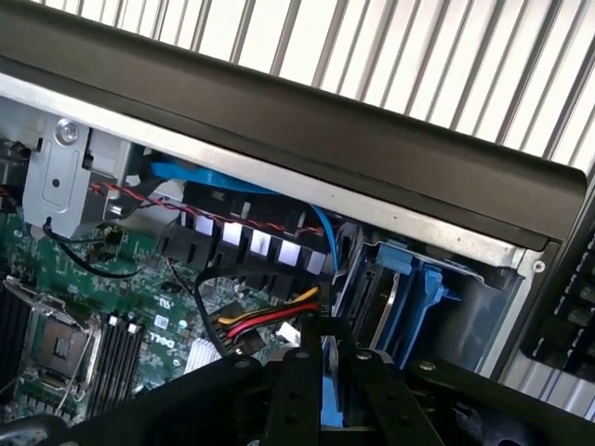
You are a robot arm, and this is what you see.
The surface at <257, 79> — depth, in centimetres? 16 centimetres
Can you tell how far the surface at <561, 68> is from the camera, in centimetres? 29 centimetres
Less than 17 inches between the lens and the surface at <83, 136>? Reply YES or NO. YES
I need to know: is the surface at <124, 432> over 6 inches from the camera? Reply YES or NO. NO
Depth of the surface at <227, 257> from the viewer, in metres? 0.25 metres
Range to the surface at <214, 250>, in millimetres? 258 millimetres
